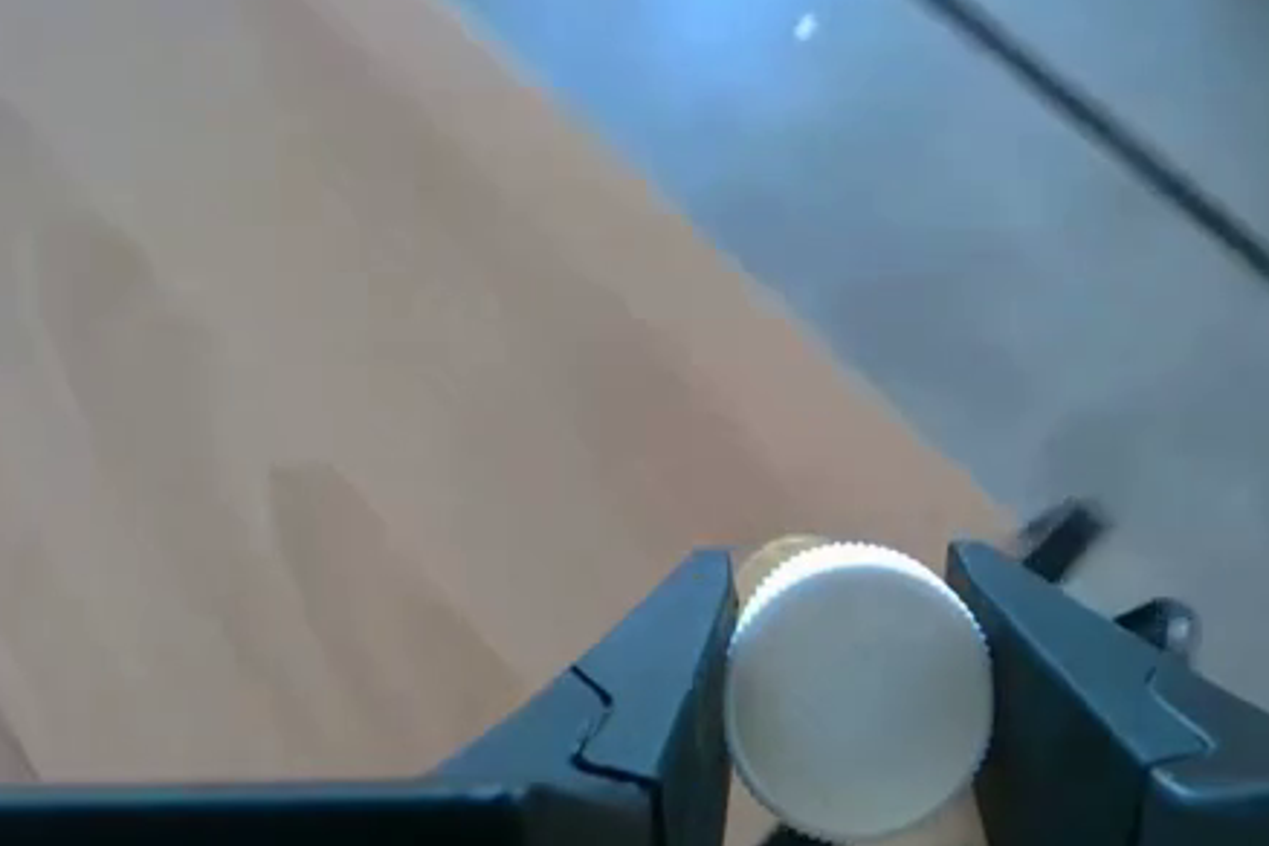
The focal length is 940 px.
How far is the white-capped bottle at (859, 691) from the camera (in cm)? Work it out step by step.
True span ≈ 2.7 cm
Edge pixels: (852, 844), (867, 543)
Span in pixels = √((867 − 852)² + (844 − 543)²) = 301 px
Depth = focal length × true span / span in pixels = 940 × 2.7 / 301 = 8.4 cm
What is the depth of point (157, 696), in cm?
19.2
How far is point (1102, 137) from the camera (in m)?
1.746
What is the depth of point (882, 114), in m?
1.670
